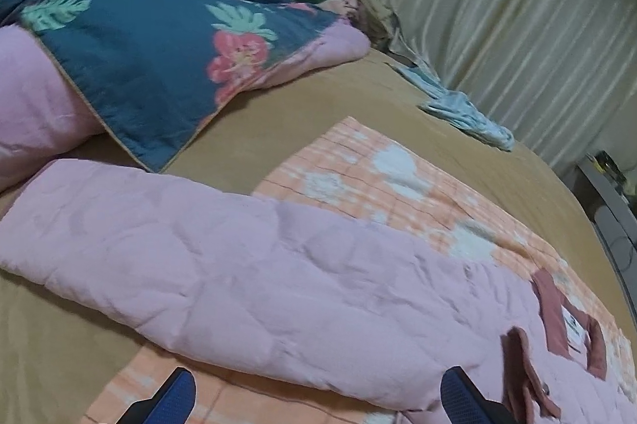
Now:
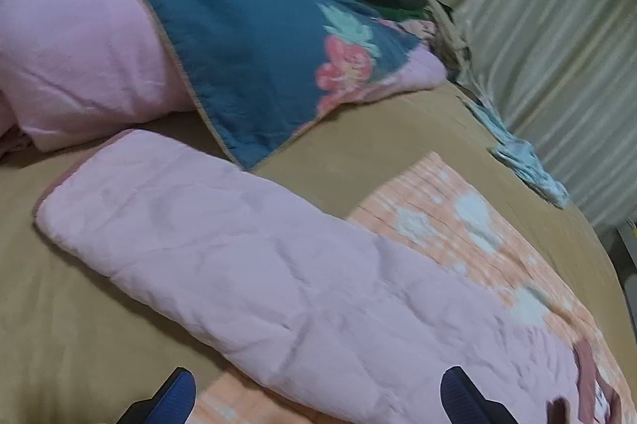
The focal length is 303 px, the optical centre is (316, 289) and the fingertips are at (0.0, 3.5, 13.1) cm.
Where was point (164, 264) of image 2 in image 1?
[78, 262]
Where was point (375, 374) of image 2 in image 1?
[266, 323]
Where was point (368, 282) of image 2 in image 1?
[266, 244]
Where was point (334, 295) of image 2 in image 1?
[228, 261]
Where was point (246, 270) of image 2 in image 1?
[145, 253]
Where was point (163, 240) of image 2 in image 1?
[79, 244]
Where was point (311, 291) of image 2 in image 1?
[205, 261]
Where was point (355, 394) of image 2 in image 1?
[248, 344]
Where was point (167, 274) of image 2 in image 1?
[82, 270]
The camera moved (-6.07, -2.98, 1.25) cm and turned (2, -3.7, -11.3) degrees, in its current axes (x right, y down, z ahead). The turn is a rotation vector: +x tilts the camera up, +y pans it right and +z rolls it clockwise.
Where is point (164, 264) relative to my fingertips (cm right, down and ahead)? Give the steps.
In image 1: (78, 262)
Lens distortion: too large to triangulate
Depth by eye ~ 16.8 cm
Right of the camera ~ -9.3 cm
Down from the camera ~ -1.5 cm
From the fingertips = (right, down, depth) - fingertips = (-9.3, -1.5, 16.8) - (0.0, 3.5, 13.1) = (-9.3, -5.0, 3.7) cm
Between the fingers? no
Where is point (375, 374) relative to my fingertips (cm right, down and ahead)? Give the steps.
In image 1: (266, 323)
Lens distortion: small
With the camera's turn undone = (266, 323) rotated by (-2, 3.7, 11.3) degrees = (279, 325)
Disparity in x = 279 - 375 = -96 px
Pixels from centre = 279 - 316 = -37 px
Depth = (focal length * move right - pixels from centre * move ahead) / disparity = (303 * (-6.07) - (-37) * 1.25) / (-96) = (-1839.21 - (-46.25)) / (-96) = -1792.96 / (-96) = 18.7 cm
Right of the camera ~ 3.7 cm
Down from the camera ~ 5.5 cm
From the fingertips = (right, down, depth) - fingertips = (3.7, 5.5, 18.7) - (0.0, 3.5, 13.1) = (3.7, 2.0, 5.6) cm
Between the fingers? no
